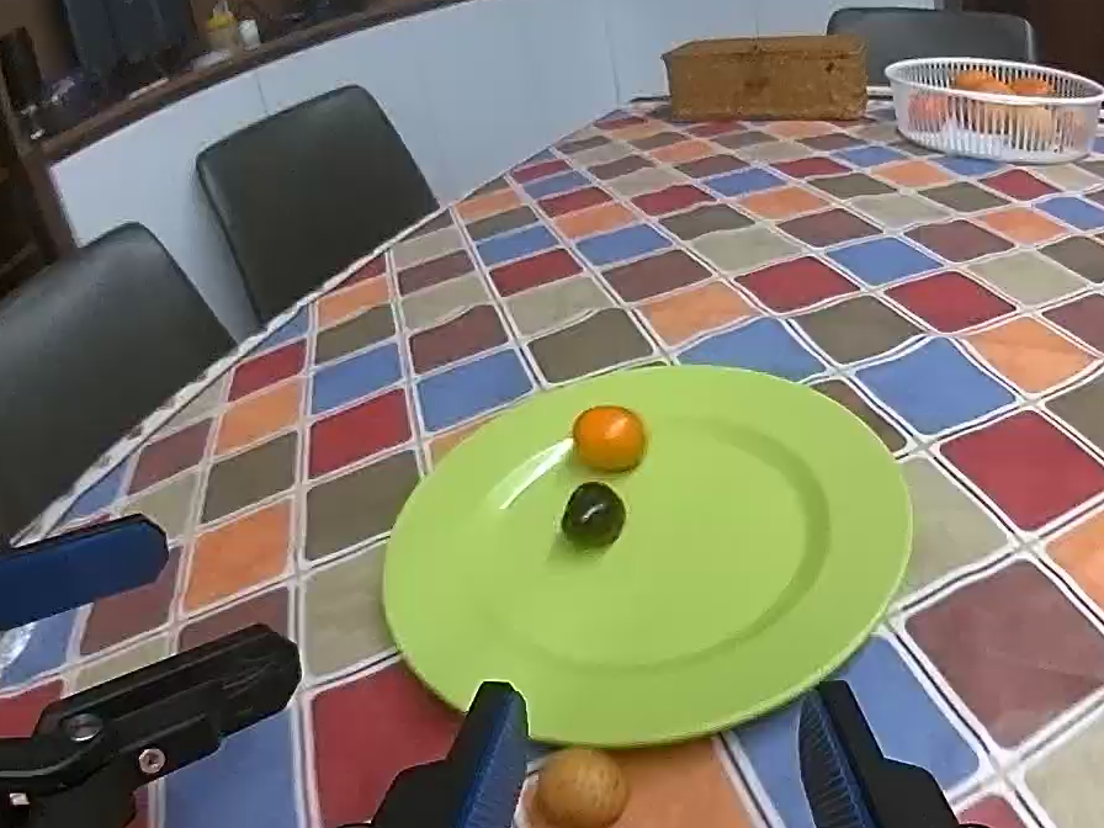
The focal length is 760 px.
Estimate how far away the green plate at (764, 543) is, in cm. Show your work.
Actual size ~ 21.5 cm
Opposite edges: (384, 608), (909, 503)
Size in the image = sqrt((909 - 384)**2 + (608 - 503)**2) = 535 px
Distance = focal length * actual size / size in the image = 760 * 21.5 / 535 = 30.5 cm
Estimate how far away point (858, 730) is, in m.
0.102
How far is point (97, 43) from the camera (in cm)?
91.3
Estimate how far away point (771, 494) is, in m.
0.333
